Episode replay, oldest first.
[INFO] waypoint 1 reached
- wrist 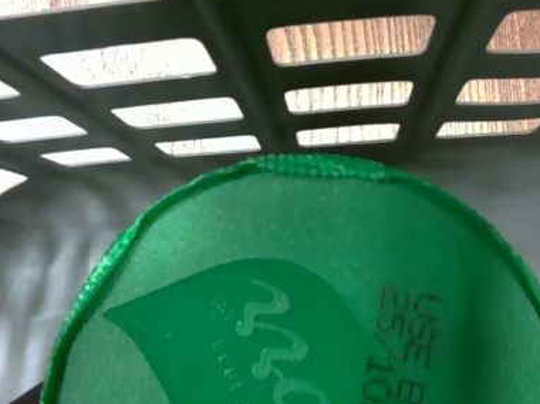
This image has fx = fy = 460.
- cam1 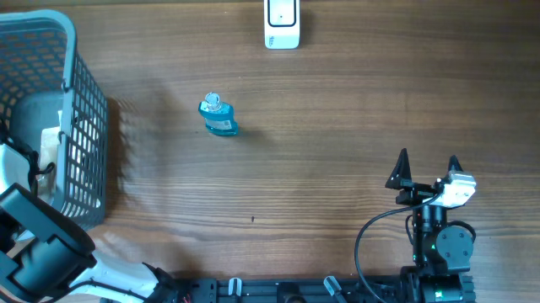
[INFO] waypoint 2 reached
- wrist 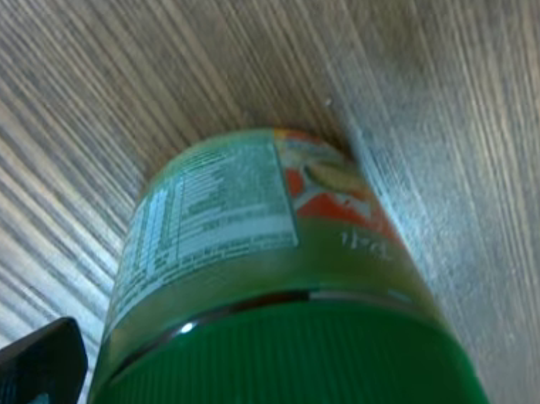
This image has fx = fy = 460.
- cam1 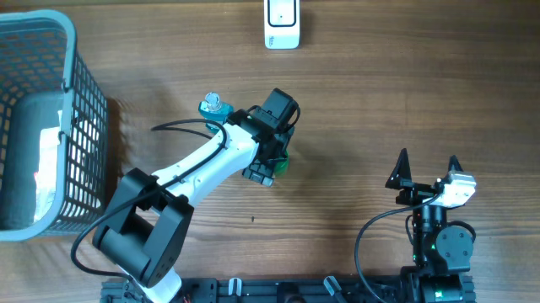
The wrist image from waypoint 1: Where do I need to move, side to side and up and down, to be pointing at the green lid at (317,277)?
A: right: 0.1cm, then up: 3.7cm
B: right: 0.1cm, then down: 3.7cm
A: right: 0.1cm, then up: 3.7cm
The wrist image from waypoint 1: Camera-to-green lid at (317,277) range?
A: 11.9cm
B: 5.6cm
B: 5.6cm
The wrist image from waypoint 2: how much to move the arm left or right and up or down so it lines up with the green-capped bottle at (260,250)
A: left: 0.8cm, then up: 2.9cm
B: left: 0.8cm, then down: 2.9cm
A: left: 0.8cm, then up: 2.9cm
